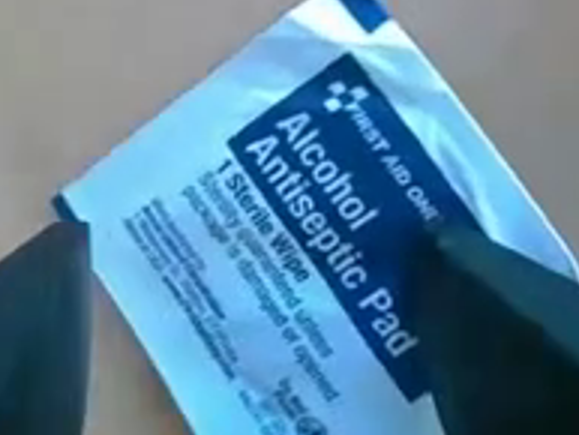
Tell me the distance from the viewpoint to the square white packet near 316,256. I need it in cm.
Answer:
10.9
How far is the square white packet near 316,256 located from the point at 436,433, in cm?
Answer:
2.3
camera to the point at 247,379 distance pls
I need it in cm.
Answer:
11.4
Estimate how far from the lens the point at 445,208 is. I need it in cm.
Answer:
10.6
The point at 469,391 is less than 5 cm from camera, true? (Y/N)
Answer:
N
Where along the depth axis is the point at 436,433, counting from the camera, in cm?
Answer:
11.1
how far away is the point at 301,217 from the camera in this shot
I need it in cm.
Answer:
10.8
